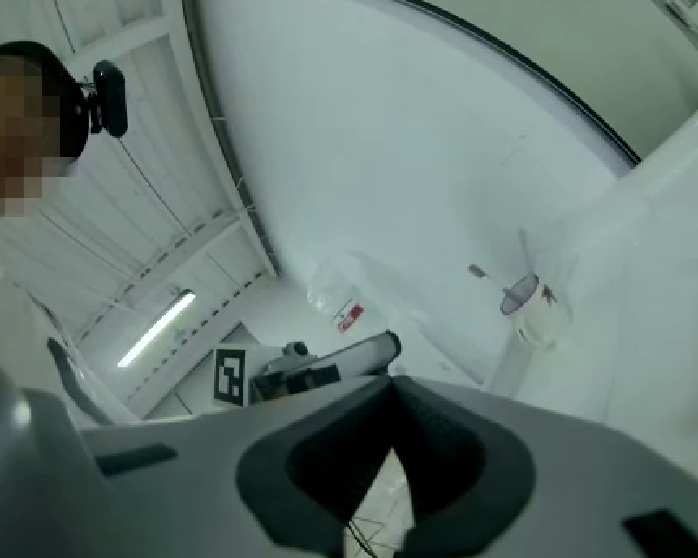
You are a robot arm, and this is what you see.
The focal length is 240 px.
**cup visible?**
Yes

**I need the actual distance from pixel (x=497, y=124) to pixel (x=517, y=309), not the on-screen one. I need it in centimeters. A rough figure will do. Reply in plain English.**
The real-world distance between pixel (x=497, y=124) and pixel (x=517, y=309) is approximately 37 cm.

